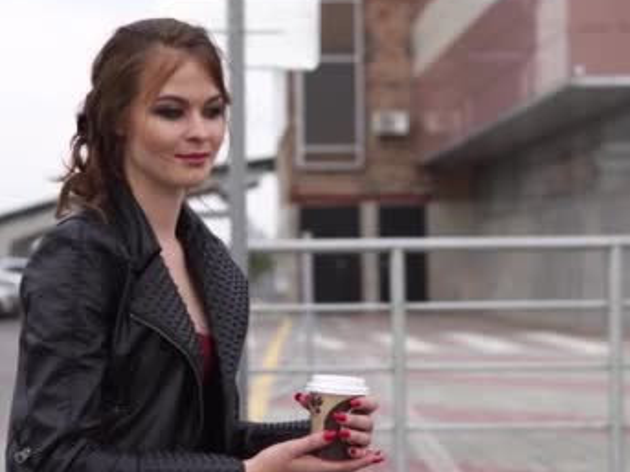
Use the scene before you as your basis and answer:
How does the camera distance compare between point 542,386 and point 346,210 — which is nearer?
point 542,386

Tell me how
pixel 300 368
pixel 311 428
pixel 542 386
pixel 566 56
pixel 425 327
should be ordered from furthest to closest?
pixel 566 56 > pixel 542 386 > pixel 425 327 > pixel 300 368 > pixel 311 428

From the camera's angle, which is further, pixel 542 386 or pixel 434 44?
pixel 434 44

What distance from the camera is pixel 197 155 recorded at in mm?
1716

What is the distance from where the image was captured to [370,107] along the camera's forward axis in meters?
31.8

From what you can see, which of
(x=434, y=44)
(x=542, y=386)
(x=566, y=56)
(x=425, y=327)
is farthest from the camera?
(x=434, y=44)

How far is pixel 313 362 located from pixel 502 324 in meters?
1.63

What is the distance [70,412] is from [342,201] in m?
30.4

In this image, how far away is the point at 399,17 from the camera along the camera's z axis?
3191cm

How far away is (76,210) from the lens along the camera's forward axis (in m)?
1.69

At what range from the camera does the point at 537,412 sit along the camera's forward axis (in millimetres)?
9264

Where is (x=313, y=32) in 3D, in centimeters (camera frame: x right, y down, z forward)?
(-1, -88, 550)

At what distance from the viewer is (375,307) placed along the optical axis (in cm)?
573

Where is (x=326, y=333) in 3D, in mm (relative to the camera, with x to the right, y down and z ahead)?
(64, 564, 7332)

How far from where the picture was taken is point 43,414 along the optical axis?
1.54 meters

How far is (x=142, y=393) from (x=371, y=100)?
30.4m

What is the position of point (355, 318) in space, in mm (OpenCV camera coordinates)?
(200, 409, 6277)

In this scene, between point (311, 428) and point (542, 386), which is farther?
point (542, 386)

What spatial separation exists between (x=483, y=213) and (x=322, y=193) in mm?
4307

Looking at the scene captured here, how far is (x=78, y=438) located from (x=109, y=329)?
142mm

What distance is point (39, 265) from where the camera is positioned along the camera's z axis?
1582 mm

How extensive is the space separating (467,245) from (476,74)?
1820cm

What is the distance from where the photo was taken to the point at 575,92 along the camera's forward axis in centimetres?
1808
